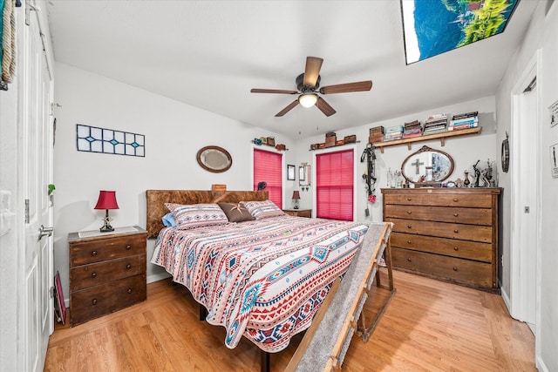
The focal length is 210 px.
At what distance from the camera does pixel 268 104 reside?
319 centimetres

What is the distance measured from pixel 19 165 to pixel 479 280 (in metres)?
4.09

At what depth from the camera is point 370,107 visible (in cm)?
331

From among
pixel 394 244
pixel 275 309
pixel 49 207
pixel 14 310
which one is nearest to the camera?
pixel 14 310

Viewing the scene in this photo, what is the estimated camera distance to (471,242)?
8.80 ft

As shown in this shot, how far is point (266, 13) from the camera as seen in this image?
1.59 meters

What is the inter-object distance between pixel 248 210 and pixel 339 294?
2.05 meters

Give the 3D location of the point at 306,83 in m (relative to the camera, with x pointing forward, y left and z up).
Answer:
(2.08, -0.27, 1.00)

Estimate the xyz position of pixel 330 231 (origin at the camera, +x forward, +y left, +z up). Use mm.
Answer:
(2225, -538, -470)

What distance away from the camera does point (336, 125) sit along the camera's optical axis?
4.17 metres

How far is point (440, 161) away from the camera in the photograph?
3.35 metres

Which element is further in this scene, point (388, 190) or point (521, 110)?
point (388, 190)

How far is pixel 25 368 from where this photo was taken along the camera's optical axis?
908 mm

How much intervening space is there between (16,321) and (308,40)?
93.6 inches

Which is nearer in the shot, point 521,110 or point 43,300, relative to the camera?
point 43,300

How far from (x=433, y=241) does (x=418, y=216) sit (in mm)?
373

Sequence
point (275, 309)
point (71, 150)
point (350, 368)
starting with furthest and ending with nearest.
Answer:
point (71, 150) → point (350, 368) → point (275, 309)

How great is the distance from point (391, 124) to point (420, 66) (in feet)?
5.57

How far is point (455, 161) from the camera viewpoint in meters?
3.23

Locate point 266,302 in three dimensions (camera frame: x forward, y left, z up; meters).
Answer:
(1.24, 0.07, -0.67)

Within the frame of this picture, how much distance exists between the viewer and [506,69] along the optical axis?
2299 mm

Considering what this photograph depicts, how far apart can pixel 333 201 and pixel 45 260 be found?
4268mm
